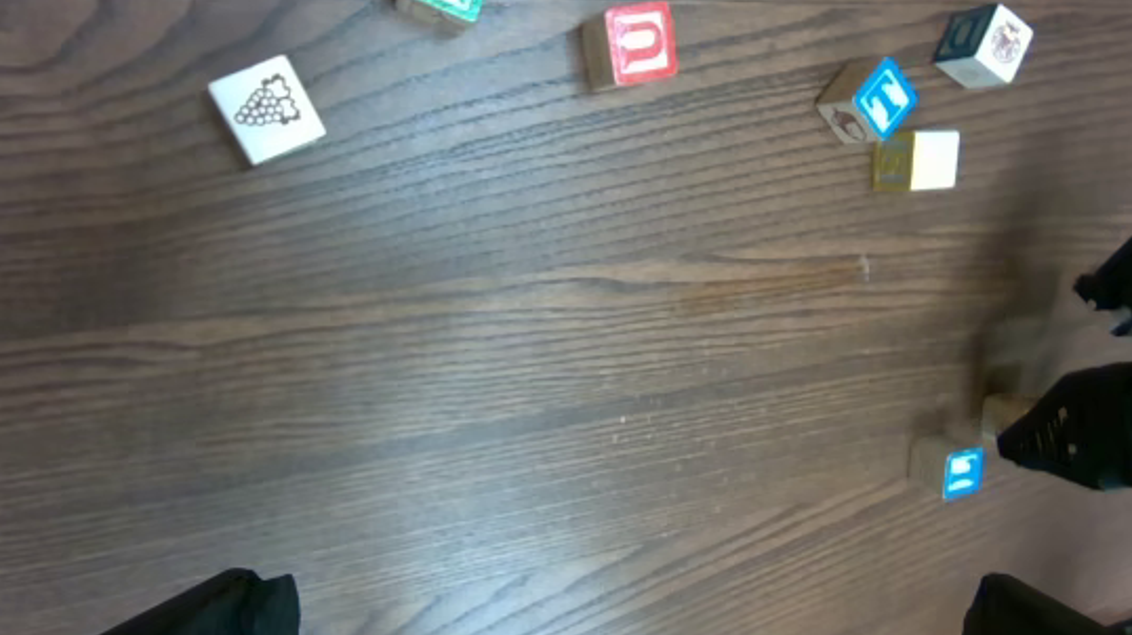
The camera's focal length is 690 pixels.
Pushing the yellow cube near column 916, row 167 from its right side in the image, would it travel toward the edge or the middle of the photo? The middle
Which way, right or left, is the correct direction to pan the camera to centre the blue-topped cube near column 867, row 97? Right
